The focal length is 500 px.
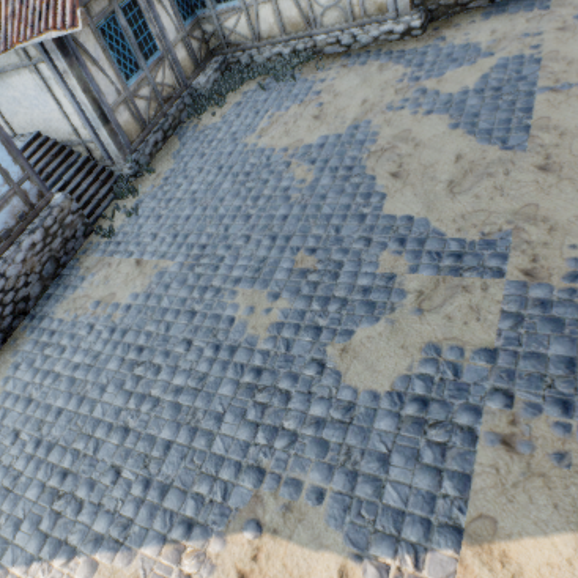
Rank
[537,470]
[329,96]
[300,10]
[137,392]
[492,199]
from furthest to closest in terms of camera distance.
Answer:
[300,10], [329,96], [492,199], [137,392], [537,470]

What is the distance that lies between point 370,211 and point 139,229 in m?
4.42

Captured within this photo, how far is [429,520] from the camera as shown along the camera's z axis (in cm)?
476

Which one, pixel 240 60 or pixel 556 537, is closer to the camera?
pixel 556 537

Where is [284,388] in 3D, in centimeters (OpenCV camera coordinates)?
(-9, 121, 615)

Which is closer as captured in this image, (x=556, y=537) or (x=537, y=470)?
(x=556, y=537)

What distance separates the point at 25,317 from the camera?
8.63m

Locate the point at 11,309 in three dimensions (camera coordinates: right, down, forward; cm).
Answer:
(-494, 36, 836)

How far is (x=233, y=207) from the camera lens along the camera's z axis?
29.8 feet

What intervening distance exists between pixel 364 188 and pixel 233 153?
3318mm

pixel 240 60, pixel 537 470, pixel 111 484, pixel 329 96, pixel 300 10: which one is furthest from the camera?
pixel 240 60

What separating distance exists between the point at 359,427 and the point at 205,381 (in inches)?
83.2

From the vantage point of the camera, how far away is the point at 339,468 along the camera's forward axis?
5.30 metres

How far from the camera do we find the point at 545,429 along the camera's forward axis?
16.7ft

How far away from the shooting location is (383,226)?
7.64 meters

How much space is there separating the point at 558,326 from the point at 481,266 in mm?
1180

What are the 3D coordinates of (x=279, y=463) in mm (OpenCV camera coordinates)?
(-130, 1913, 5489)

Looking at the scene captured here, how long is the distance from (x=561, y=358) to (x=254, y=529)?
3580 millimetres

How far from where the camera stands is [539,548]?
14.5 ft

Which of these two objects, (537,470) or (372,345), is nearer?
(537,470)

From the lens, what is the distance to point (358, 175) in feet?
28.4

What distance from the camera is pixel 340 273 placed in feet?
23.7

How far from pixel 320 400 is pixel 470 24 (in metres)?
9.07
